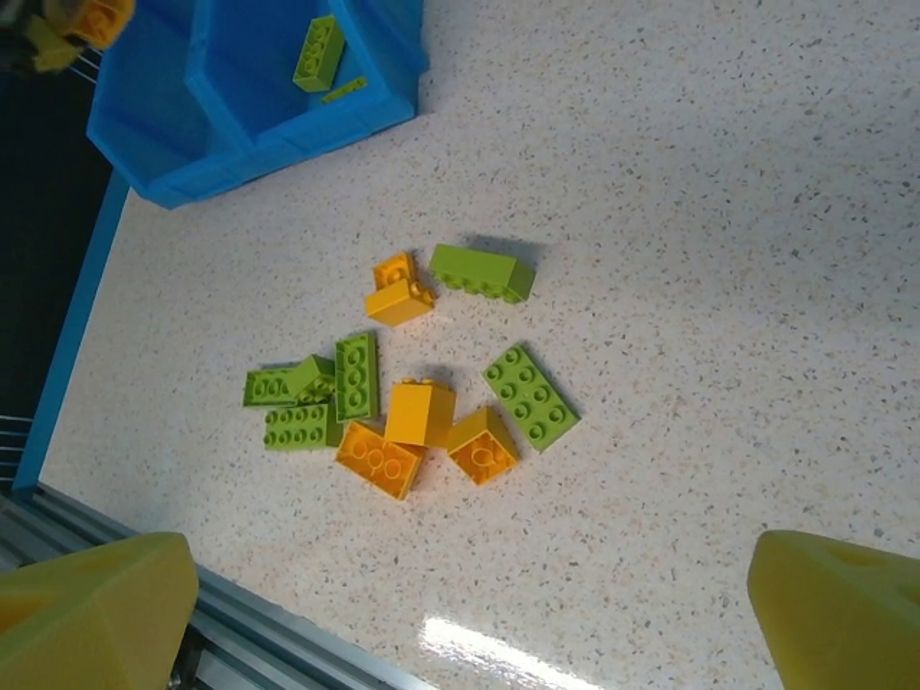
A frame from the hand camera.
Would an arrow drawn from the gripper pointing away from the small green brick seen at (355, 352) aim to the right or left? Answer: right
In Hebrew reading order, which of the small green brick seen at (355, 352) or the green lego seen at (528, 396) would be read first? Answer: the green lego
